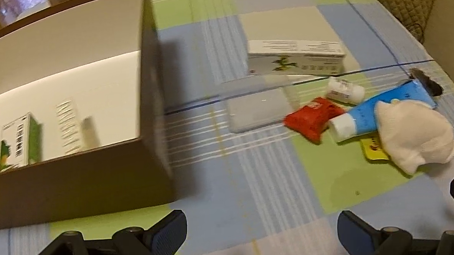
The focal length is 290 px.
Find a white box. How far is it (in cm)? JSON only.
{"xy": [269, 56], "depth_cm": 34.3}
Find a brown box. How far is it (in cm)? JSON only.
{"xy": [107, 25], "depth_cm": 32.3}
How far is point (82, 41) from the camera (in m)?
0.33
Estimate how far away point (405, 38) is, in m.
0.44
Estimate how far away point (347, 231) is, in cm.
12.5
